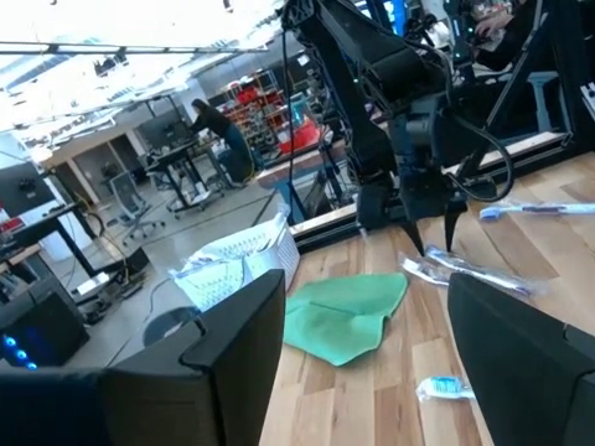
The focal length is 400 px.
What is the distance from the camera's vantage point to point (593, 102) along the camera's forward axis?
58.6cm

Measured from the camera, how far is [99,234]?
14.632ft

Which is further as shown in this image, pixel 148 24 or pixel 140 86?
pixel 140 86

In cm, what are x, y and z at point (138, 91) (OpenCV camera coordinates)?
(-194.8, -162.8, 514.4)

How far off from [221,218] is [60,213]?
5.099 feet

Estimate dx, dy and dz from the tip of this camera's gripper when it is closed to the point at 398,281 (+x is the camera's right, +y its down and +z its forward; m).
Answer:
(0.120, 0.062, 0.437)

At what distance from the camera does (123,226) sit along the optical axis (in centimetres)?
518.2

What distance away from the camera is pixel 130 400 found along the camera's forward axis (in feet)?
0.13

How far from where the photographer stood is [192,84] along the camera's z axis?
5284 mm

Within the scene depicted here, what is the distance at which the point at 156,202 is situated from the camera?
17.878 feet

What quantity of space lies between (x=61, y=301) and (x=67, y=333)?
10.28 inches

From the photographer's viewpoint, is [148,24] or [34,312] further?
[148,24]

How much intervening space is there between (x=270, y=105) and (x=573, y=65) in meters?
5.09

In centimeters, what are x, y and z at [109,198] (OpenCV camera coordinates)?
(-232.4, -30.0, 522.8)

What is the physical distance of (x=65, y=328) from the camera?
3207 millimetres

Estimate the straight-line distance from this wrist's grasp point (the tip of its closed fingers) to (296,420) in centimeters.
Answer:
35.1

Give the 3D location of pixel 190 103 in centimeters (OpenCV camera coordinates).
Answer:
(-137.7, -155.5, 537.0)

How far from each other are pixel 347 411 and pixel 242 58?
546.0 cm

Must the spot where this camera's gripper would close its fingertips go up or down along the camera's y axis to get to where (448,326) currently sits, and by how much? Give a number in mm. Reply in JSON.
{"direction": "down", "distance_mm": 94}

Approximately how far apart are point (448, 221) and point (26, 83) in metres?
5.44

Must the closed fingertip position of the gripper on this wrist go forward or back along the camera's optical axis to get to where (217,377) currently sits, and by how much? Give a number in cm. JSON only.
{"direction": "back", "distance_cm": 4.8}

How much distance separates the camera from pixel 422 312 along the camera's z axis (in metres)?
0.47

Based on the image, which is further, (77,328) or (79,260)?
(79,260)

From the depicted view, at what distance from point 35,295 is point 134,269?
98.4cm

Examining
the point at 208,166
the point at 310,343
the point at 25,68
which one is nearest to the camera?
the point at 310,343

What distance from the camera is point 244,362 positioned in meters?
0.07

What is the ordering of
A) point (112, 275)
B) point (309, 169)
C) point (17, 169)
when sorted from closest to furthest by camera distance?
point (309, 169)
point (17, 169)
point (112, 275)
